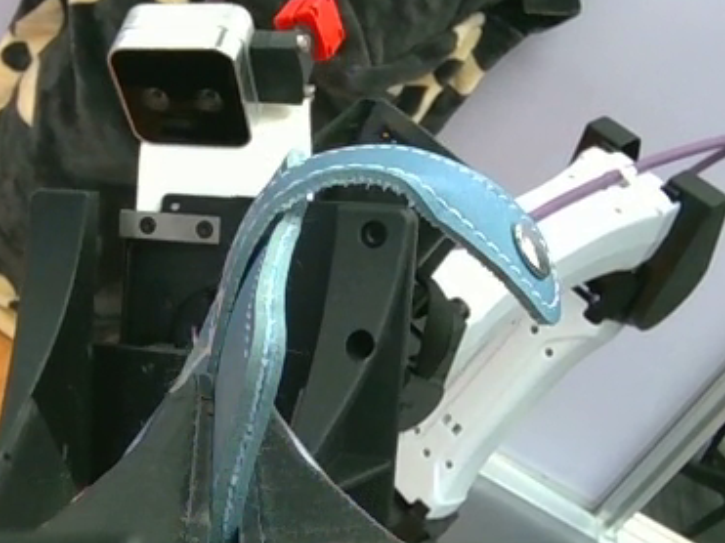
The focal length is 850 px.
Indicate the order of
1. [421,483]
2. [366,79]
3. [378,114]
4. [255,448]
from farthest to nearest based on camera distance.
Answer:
[366,79] → [421,483] → [378,114] → [255,448]

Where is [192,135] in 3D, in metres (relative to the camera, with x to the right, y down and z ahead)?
(-0.057, -0.045, 0.278)

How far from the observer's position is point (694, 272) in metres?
0.557

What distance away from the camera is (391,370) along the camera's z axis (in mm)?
242

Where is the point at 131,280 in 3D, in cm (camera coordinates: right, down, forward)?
(-7.9, 0.3, 27.8)

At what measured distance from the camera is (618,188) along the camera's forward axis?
1.660 feet

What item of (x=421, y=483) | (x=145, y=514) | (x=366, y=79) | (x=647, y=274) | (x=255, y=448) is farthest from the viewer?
(x=366, y=79)

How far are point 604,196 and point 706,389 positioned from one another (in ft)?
1.589

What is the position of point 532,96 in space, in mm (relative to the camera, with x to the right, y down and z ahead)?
(153, -162, 820)

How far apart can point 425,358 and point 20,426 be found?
22.0 cm

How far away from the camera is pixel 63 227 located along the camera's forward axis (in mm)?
253

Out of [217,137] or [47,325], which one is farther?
[217,137]

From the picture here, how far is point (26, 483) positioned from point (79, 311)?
0.179 feet

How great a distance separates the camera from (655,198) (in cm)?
50.5

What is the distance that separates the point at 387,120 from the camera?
33.1cm

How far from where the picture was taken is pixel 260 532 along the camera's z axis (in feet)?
0.270

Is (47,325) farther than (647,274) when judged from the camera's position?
No

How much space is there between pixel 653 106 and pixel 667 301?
0.295m

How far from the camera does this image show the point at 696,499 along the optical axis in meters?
2.654

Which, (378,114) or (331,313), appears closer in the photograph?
(331,313)

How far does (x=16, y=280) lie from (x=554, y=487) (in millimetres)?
635

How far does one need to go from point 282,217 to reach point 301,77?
0.492 ft

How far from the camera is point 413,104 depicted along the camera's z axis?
0.747 m
